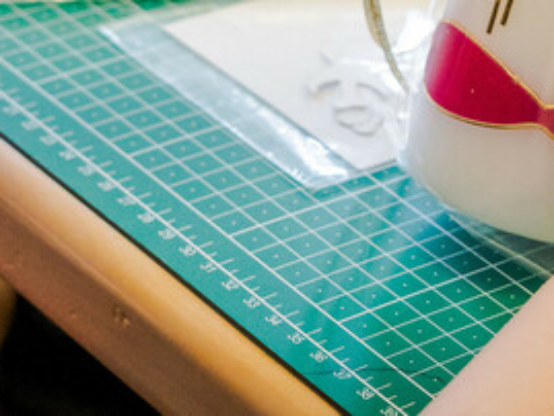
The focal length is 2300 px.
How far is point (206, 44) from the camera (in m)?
0.667
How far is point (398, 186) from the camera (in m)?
0.620
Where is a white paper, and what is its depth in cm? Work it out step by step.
Location: (312, 62)
Opposite edges: (169, 23), (400, 104)
Apparent span = sqrt((400 - 169)^2 + (104 - 23)^2) = 245 px
Physical span ≈ 7.1 cm
Distance = focal length * physical span / apparent span = 2300 * 7.1 / 245 = 66.7 cm
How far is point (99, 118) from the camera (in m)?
0.634
